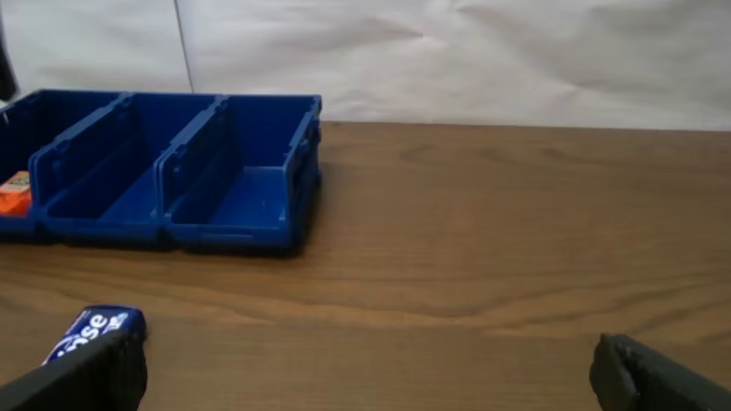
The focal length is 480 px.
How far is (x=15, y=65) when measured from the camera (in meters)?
0.638

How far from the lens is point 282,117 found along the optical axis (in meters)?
0.462

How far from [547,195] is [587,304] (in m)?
0.138

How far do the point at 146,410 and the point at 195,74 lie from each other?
453 mm

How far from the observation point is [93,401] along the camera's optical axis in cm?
8.2

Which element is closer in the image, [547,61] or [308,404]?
[308,404]

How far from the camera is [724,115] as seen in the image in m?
0.560

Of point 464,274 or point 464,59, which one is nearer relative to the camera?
point 464,274

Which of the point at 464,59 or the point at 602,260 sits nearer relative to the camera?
the point at 602,260

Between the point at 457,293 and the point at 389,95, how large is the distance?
326 millimetres

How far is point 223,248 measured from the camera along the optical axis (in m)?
0.377

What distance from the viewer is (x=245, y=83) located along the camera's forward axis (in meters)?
0.613

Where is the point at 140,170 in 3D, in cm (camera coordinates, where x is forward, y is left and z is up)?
(46.6, 21.6, 3.4)

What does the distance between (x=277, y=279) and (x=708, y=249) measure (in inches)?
13.38

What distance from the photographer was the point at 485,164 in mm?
496

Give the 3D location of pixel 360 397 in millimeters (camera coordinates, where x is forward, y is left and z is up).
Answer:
(278, 3, -109)

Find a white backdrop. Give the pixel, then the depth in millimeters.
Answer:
(525, 21), 533 millimeters

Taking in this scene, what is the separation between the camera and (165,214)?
352 millimetres
